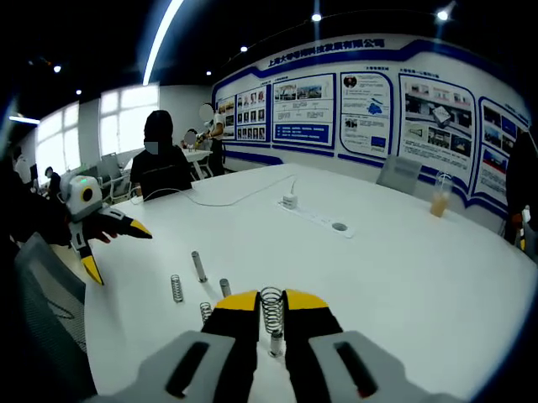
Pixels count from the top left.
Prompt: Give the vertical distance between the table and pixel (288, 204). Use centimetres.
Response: 1.6cm

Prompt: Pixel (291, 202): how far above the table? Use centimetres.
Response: 2.4cm

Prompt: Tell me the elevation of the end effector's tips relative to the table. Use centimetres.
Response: 11.6cm

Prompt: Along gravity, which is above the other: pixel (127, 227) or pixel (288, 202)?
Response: Pixel (127, 227)

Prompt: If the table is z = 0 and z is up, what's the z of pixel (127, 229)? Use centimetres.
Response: 8.7cm

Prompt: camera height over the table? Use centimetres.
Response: 22.4cm

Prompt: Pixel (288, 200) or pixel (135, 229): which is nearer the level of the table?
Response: Pixel (288, 200)

